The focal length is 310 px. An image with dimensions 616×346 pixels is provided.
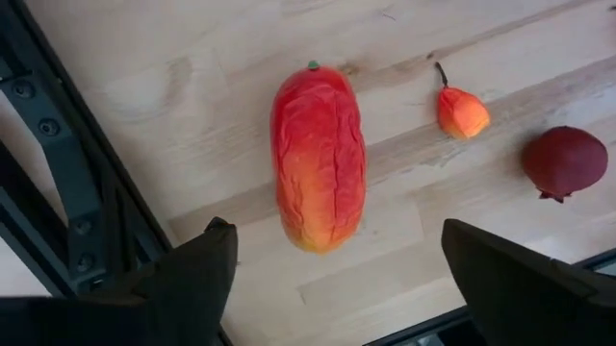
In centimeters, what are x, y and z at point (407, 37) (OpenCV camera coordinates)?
(6.3, -9.0, 20.2)

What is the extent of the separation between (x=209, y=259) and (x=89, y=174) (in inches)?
5.21

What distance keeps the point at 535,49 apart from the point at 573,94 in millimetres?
51

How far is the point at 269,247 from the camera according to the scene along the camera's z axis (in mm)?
246

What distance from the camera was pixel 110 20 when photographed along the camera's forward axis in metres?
0.18

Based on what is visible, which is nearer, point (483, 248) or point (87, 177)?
point (483, 248)

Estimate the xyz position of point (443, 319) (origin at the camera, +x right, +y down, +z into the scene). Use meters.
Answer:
(0.129, 0.140, 0.301)

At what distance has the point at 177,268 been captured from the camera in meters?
0.07

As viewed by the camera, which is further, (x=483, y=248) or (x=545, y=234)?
(x=545, y=234)

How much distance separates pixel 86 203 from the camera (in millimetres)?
171

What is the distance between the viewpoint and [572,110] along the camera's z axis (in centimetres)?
23.6

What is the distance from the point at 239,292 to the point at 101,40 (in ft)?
0.67

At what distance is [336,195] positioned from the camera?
178 millimetres

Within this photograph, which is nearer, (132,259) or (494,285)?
(494,285)

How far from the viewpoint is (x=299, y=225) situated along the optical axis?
0.19 m

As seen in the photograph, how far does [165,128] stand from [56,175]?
0.06 m

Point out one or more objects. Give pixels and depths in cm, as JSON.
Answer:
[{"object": "long fruit", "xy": [320, 157], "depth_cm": 16.9}]

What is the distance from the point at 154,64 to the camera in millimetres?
188
